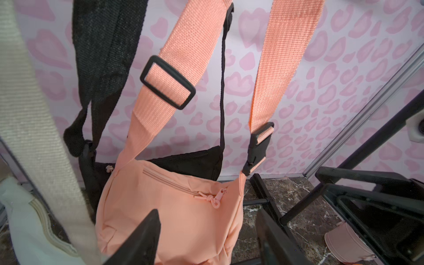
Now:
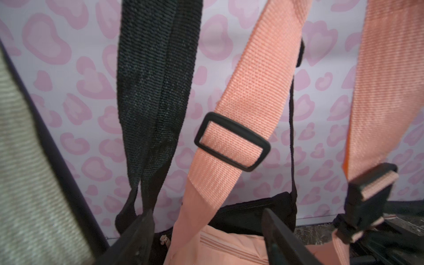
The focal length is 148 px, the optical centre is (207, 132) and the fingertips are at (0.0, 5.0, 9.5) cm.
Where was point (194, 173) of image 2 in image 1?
[139, 108]
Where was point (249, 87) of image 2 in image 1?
[184, 42]
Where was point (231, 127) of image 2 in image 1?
[169, 70]
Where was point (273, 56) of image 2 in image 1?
[200, 23]
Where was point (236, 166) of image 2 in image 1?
[171, 104]
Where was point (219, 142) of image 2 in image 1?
[160, 81]
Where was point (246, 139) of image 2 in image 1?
[179, 82]
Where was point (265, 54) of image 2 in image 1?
[195, 20]
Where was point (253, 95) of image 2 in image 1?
[186, 49]
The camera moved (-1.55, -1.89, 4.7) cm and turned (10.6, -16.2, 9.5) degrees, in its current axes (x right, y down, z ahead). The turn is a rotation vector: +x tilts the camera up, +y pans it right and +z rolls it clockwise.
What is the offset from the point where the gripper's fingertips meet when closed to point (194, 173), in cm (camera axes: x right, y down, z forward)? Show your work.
Match in image 1: (139, 108)
Lens distortion: small, but non-square pixels can throw off triangulation
Estimated depth ≈ 12.1 cm
Right of the camera ≈ -1.1 cm
Down from the camera ≈ 3.2 cm
Offset = (right, down, depth) − fingertips = (-1.1, 3.2, 12.1) − (0.0, 5.0, 9.5) = (-1.1, -1.8, 2.6) cm
Between the fingers? no
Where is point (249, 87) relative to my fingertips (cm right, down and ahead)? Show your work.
Match in image 1: (184, 42)
Lens distortion: small
Corrected for the turn = (184, 42) rotated by (-10.6, 16.2, -9.5) degrees = (215, 78)
Disparity in x = 215 − 249 = -34 px
Pixels from centre = 215 − 207 = 8 px
Depth = (focal length × move right − pixels from centre × move ahead) / disparity = (148 × (-1.55) − 8 × 4.7) / (-34) = (-229.4 − 37.6) / (-34) = -267 / (-34) = 7.9 cm
Right of the camera ≈ 2.2 cm
Down from the camera ≈ -2.2 cm
Offset = (right, down, depth) − fingertips = (2.2, -2.2, 7.9) − (0.0, 5.0, 9.5) = (2.2, -7.2, -1.6) cm
Between the fingers? no
